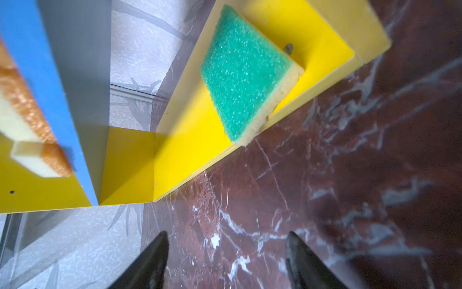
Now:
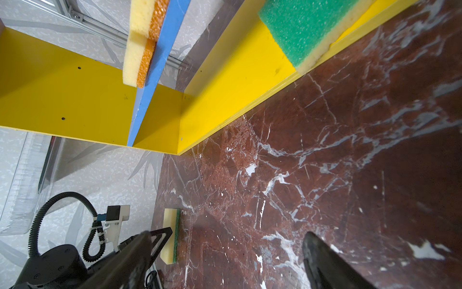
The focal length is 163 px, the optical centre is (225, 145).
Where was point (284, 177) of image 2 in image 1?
[246, 263]
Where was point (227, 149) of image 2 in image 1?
[193, 207]
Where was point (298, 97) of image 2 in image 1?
[249, 164]
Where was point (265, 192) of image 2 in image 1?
[230, 276]
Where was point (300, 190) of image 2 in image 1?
[262, 286]
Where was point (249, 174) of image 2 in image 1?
[214, 246]
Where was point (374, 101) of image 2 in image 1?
[321, 191]
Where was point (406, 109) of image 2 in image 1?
[356, 213]
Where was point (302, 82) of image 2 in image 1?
[251, 147]
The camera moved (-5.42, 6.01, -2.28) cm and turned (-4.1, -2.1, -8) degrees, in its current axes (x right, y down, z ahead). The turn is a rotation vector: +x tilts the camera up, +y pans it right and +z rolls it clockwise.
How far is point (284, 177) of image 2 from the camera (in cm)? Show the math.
Same point in image 1: (246, 263)
Lens distortion: small, but non-square pixels can throw off triangulation
Depth ≈ 18.0 cm
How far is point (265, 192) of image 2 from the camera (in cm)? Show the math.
Same point in image 1: (230, 276)
Lens distortion: small, but non-square pixels can throw off triangulation
Depth ≈ 19.9 cm
